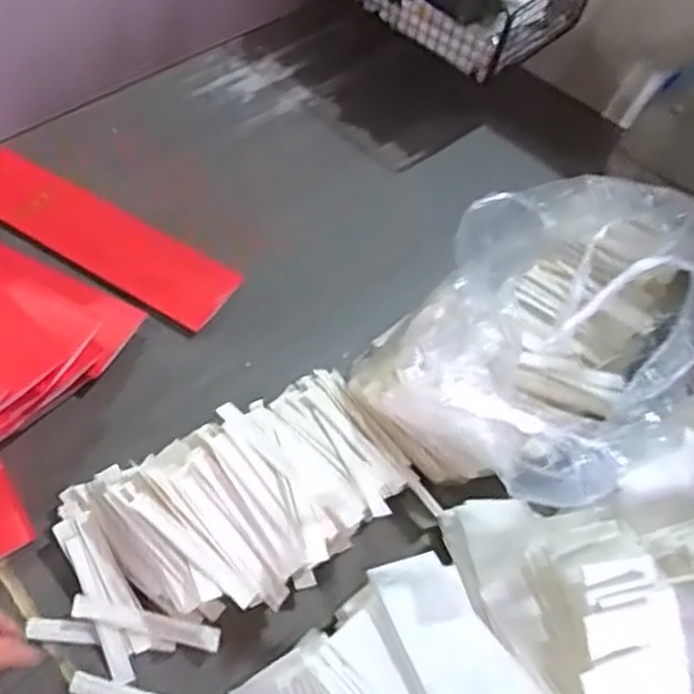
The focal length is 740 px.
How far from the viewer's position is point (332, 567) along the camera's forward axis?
51.3 centimetres

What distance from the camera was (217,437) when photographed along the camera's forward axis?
0.480 m

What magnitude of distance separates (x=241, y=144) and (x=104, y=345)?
30.0cm

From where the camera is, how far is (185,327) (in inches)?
23.05

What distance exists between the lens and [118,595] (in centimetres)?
45.3

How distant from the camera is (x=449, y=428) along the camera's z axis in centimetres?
52.8

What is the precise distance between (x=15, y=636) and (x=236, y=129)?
53.2cm

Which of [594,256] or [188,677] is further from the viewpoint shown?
[594,256]

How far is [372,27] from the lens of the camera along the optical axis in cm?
88.9

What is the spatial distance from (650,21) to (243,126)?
39.8 cm

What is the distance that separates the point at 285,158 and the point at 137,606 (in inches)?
17.89

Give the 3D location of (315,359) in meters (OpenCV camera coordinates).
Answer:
(-0.029, 0.008, 0.602)

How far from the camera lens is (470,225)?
0.529 meters

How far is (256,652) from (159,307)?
0.268 m

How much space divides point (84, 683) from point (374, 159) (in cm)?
53.5

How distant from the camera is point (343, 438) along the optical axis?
534 millimetres

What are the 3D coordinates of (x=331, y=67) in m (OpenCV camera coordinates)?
(-0.022, -0.311, 0.822)

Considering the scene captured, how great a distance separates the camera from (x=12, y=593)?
17.64 inches

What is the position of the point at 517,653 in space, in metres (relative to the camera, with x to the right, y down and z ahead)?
(0.094, 0.178, 0.475)
